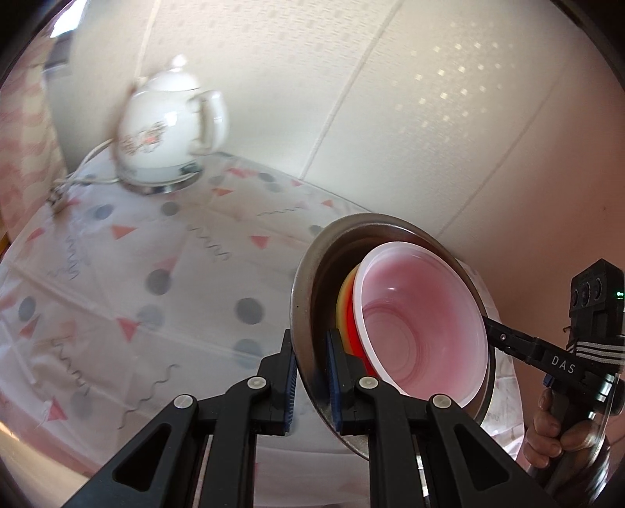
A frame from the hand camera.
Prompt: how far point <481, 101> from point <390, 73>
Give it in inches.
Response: 8.1 in

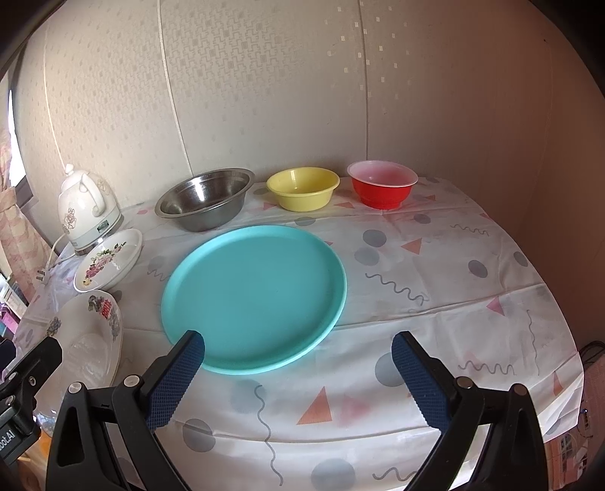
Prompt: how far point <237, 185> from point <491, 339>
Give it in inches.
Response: 17.2 in

